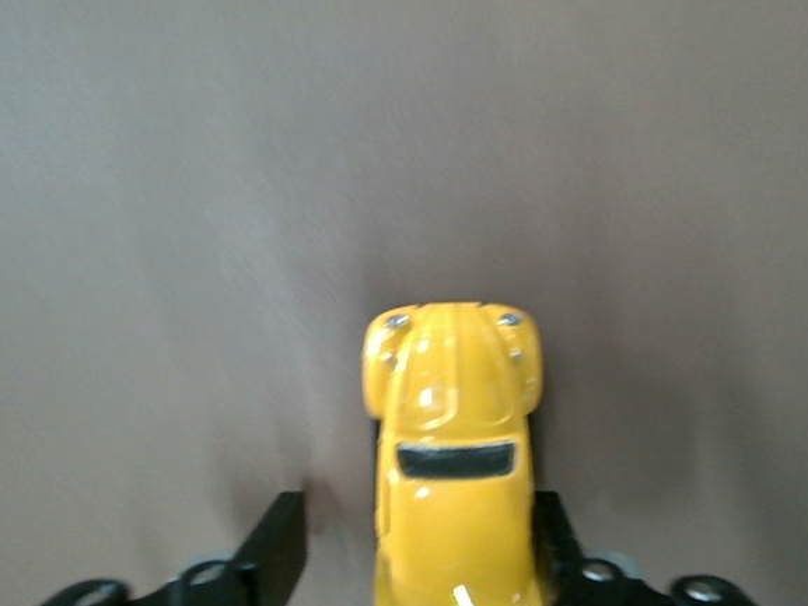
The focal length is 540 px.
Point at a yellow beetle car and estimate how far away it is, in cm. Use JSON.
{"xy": [453, 368], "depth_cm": 12.5}
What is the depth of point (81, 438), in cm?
15.6
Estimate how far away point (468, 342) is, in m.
0.128
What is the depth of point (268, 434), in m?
0.158
